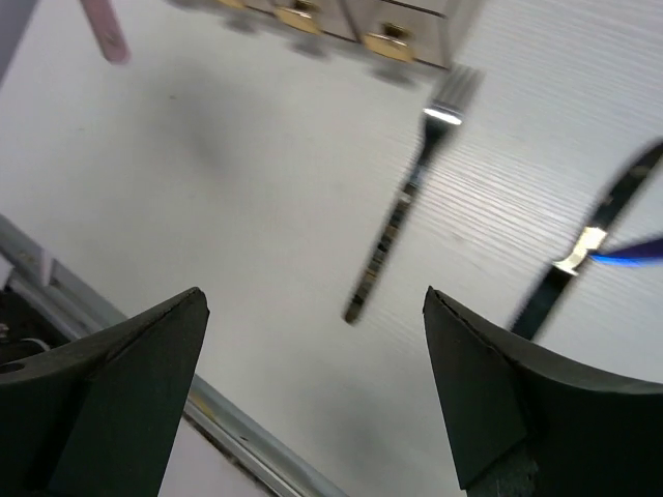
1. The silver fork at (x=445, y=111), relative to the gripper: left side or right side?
Right
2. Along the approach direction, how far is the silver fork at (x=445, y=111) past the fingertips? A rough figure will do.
186 millimetres
